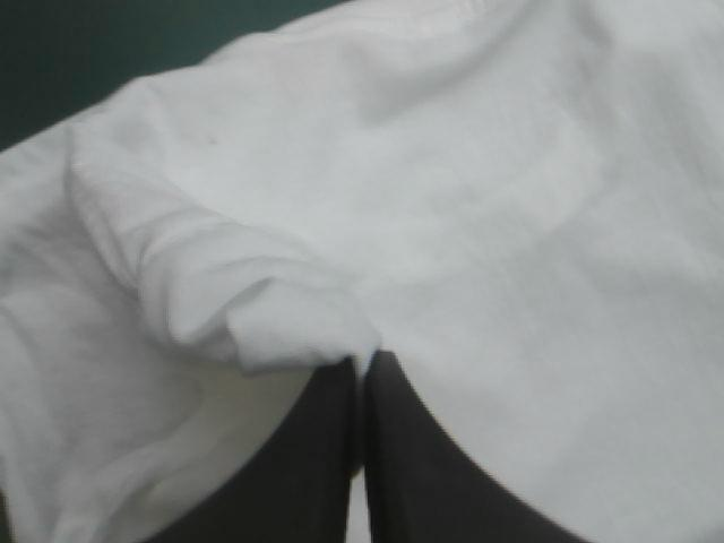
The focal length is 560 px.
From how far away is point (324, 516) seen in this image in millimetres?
63

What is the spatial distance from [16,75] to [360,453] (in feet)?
0.630

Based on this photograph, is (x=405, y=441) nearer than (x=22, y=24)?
Yes

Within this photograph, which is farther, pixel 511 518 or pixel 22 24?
pixel 22 24

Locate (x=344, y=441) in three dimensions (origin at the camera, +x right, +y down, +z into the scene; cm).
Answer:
(-0.2, 3.1, 8.7)

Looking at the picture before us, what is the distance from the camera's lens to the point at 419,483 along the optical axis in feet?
0.232

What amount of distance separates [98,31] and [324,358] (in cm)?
17.2

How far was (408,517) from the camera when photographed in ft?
0.205

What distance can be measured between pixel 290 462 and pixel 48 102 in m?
0.191

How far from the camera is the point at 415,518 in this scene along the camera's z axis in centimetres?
6.2

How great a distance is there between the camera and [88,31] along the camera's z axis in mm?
213

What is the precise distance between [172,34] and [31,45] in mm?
52

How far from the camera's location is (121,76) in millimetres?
214

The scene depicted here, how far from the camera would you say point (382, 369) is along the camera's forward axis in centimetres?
10.5

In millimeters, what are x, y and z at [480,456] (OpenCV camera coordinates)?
(43, 75, 197)

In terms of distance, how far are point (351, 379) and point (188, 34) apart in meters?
0.168

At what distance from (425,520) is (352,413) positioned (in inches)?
1.59

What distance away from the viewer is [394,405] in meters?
0.092

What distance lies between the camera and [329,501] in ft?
0.221

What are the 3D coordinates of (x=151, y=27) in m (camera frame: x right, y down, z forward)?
(-0.079, -0.083, 0.215)
